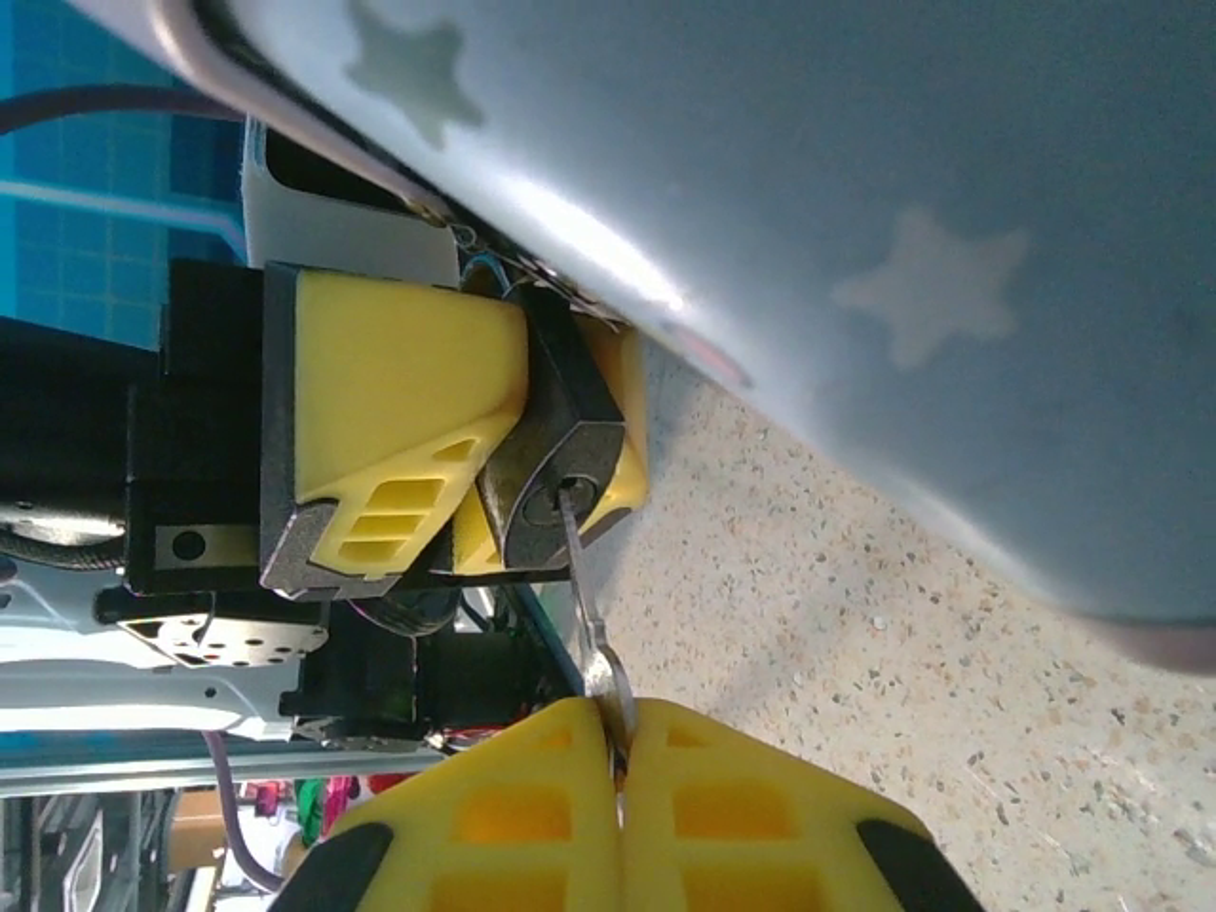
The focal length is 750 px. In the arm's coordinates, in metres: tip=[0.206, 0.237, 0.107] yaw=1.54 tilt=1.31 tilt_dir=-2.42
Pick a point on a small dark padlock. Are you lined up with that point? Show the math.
Small dark padlock: at (563, 466)
Where the gripper would land if lowered straight down: (1160, 726)
Offset right in the picture ≈ 0.001 m
Offset up in the picture ≈ 0.035 m
Picture right, in the arm's axes = (cos(yaw), sin(yaw)) = (cos(1.54), sin(1.54)) = (0.031, 1.000)
Picture up, in the arm's axes = (-sin(yaw), cos(yaw)) = (-1.000, 0.031)
Move = offset right · picture right + offset up · picture up = 0.001 · (0.031, 1.000) + 0.035 · (-1.000, 0.031) = (-0.035, 0.002) m
Target = tip + move = (0.206, 0.237) + (-0.035, 0.002) = (0.171, 0.239) m
Length of the move = √((-0.035)² + 0.002²) = 0.035 m
Lined up (within 0.02 m)? 0.035 ≥ 0.02, so no
